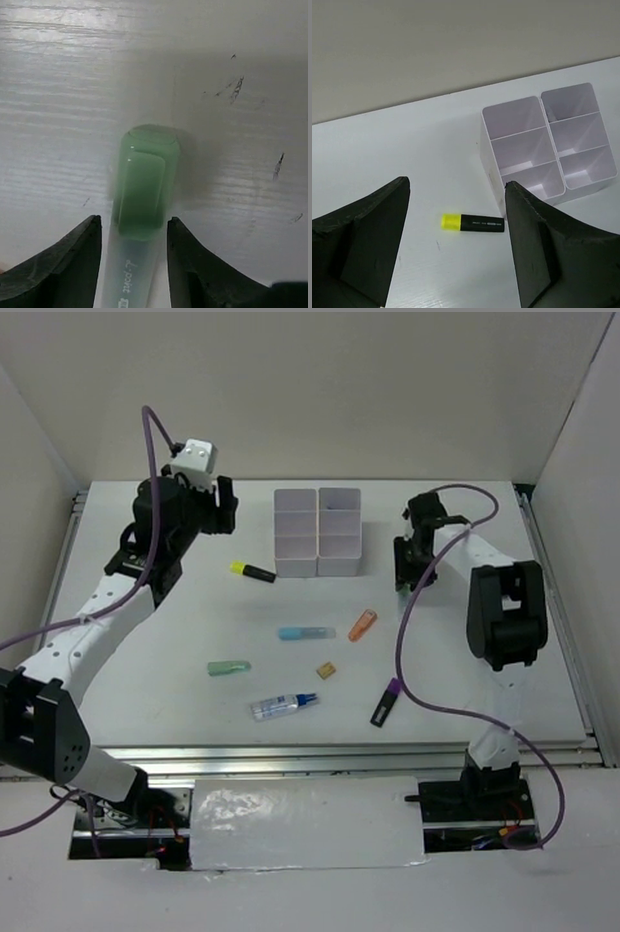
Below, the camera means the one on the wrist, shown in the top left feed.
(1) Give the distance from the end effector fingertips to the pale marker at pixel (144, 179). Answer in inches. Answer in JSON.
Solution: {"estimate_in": 1.0}
